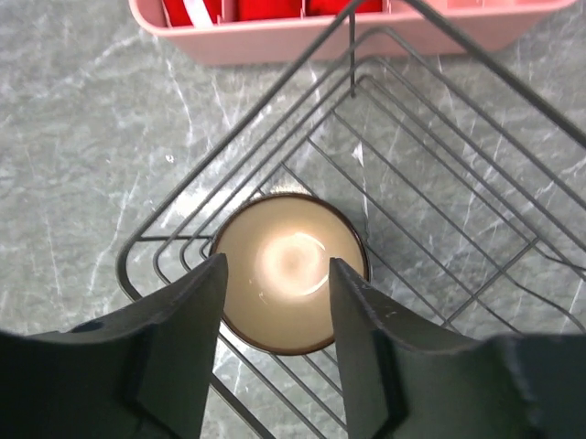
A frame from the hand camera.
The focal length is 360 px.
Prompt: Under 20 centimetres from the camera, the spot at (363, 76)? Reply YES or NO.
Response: NO

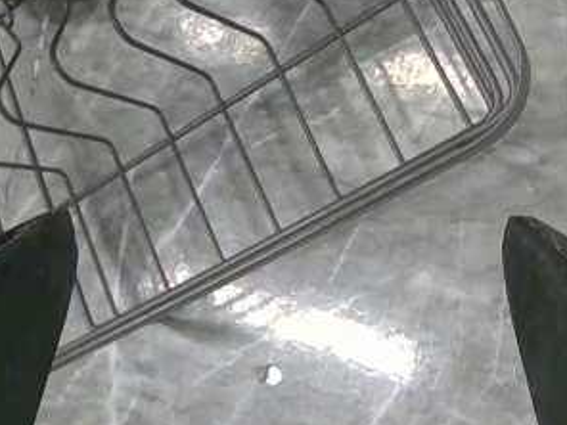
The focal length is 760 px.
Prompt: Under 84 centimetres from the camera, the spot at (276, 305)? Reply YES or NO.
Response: YES

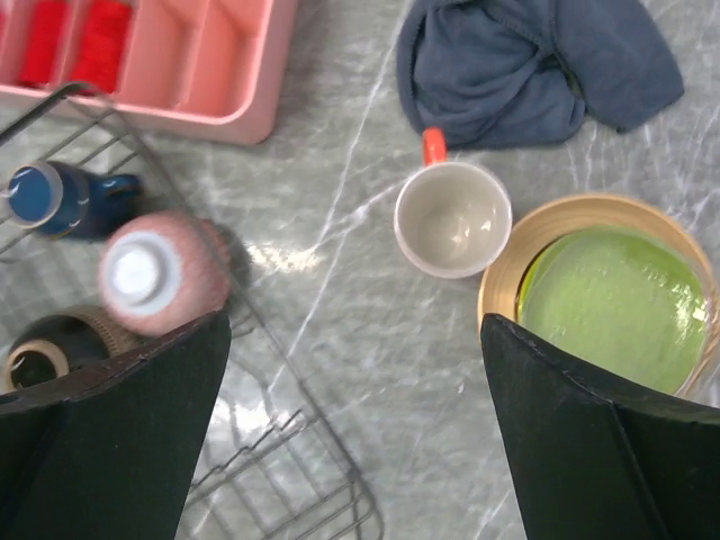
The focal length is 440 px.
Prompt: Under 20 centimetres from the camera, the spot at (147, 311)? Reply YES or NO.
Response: NO

